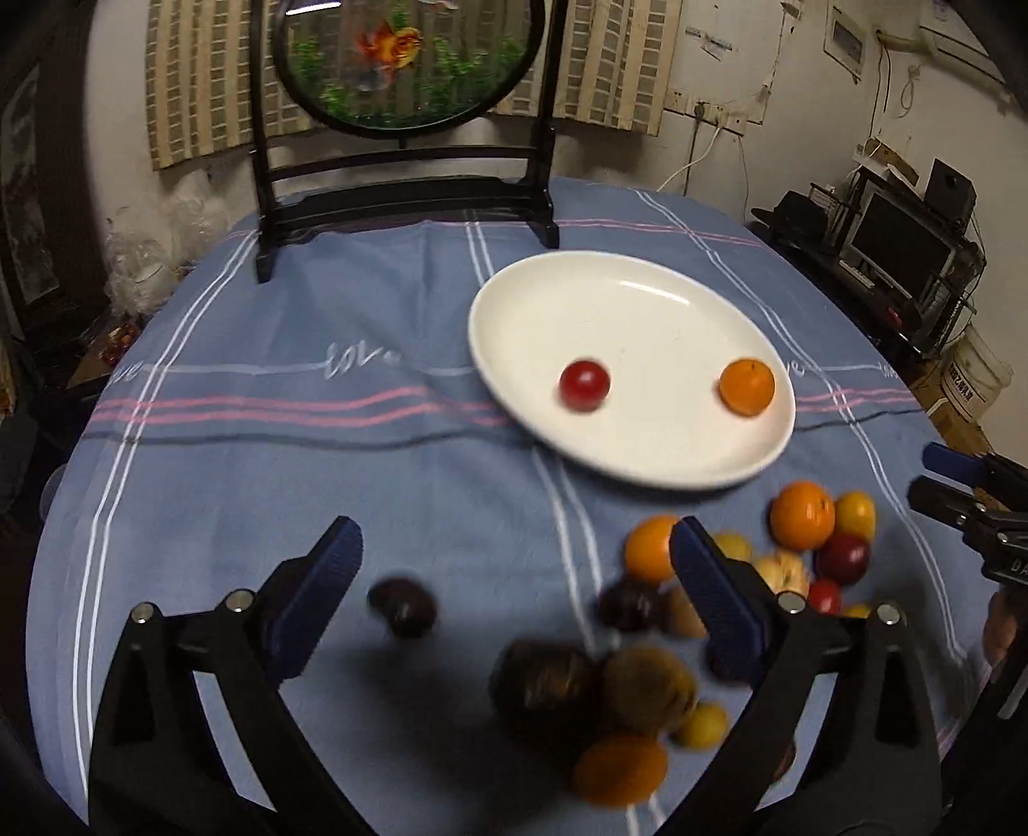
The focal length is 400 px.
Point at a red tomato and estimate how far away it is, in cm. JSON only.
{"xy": [583, 381], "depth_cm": 23.6}
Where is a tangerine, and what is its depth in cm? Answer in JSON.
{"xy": [747, 381], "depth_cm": 24.7}
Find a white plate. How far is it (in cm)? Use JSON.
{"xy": [662, 332], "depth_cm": 32.2}
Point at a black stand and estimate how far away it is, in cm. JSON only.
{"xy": [430, 195], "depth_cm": 41.9}
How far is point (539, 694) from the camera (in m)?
0.124
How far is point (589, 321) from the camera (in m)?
0.320
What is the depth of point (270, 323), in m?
0.296
